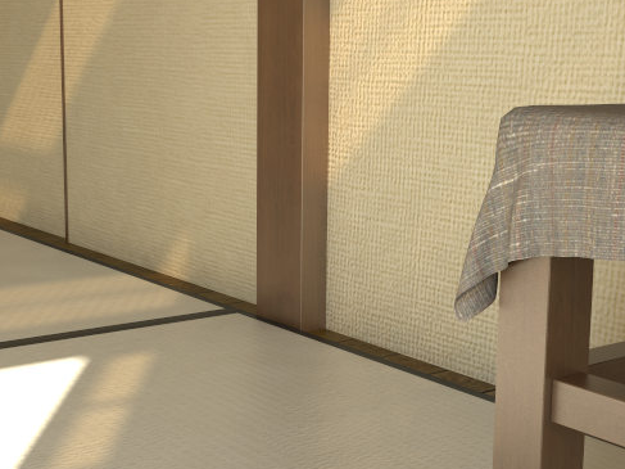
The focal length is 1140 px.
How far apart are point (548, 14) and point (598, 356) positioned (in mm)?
889

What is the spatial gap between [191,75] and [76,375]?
1128 mm

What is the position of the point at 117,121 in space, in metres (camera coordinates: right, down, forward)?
(-0.60, -0.35, 3.53)

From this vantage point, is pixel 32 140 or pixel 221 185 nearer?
pixel 221 185

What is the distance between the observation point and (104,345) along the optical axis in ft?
8.30

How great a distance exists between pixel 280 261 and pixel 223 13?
708mm

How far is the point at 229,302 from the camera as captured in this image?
3.01 m

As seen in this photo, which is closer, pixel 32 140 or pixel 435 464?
pixel 435 464

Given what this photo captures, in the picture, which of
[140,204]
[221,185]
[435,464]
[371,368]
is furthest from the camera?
[140,204]

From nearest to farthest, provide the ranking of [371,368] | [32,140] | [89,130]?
[371,368], [89,130], [32,140]

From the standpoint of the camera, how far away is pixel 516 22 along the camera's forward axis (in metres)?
2.16

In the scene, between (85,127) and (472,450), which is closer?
(472,450)

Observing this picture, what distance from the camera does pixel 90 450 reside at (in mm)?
1872

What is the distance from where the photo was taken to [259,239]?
2.80 metres

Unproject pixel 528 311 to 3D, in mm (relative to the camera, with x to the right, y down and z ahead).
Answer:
(249, 89, 1313)

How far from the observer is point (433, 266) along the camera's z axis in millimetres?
2410

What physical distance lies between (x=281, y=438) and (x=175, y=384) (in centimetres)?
38

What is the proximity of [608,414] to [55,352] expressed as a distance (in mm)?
1503

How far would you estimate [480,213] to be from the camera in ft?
4.35

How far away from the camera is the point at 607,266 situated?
6.68 feet

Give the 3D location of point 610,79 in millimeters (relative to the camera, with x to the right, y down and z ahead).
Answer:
(523, -273, 1995)

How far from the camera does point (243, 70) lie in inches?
116

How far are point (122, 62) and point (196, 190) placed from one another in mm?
556
